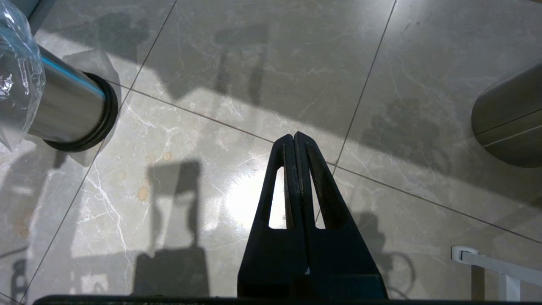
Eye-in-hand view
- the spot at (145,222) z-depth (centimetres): 67.4
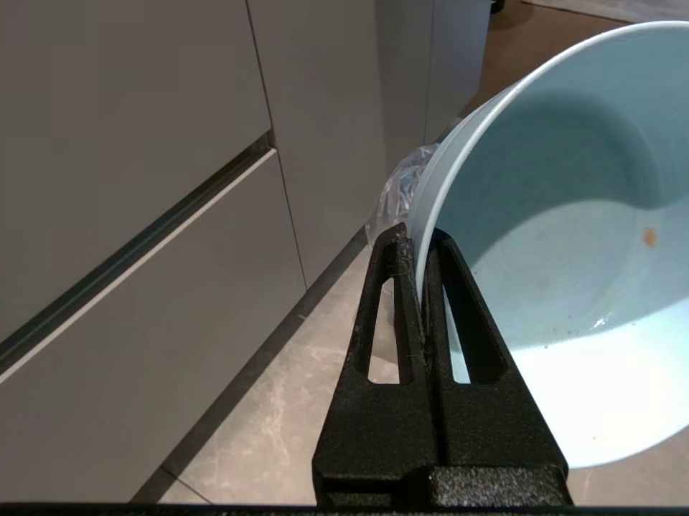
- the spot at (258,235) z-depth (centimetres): 67.4
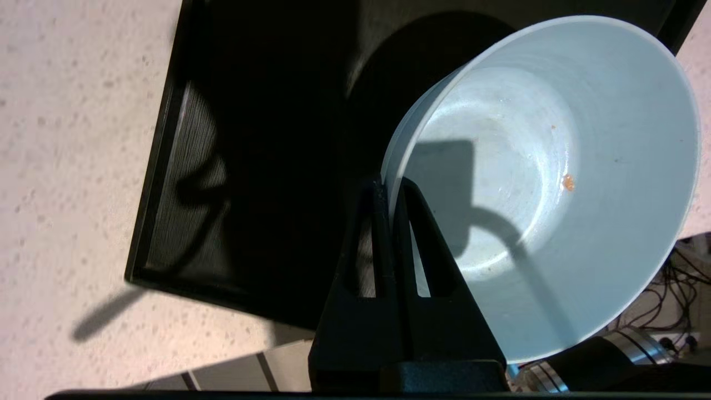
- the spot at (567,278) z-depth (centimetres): 15.8
